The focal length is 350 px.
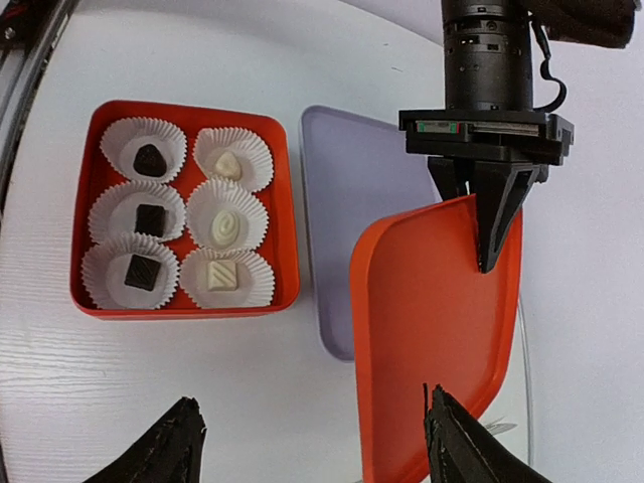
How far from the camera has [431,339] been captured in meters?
0.172

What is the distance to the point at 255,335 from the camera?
0.313m

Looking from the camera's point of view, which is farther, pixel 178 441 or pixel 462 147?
pixel 462 147

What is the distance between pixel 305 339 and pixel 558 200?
48.2cm

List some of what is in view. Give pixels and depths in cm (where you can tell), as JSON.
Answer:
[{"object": "orange box", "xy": [186, 305]}, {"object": "cream-white chocolate", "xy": [226, 222], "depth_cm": 31.5}, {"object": "dark chocolate", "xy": [149, 218], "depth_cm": 28.2}, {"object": "flat lilac tray", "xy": [357, 201], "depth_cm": 41.0}, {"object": "orange lid", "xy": [433, 322], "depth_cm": 17.2}]

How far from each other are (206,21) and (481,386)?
523mm

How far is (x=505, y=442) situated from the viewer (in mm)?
423

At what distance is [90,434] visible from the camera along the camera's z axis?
219mm

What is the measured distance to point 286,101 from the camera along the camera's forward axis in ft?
1.338

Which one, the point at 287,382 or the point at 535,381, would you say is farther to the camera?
the point at 535,381

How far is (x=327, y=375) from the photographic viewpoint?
1.092 ft

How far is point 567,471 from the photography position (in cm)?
40.4

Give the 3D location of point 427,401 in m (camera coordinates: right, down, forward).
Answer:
(0.064, 0.092, 0.177)

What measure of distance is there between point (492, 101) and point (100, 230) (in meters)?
0.305

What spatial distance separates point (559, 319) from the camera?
477 mm

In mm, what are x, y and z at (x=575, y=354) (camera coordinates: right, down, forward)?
(433, 187, 442)

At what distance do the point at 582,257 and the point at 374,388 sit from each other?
513mm

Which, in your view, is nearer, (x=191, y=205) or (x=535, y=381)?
(x=191, y=205)
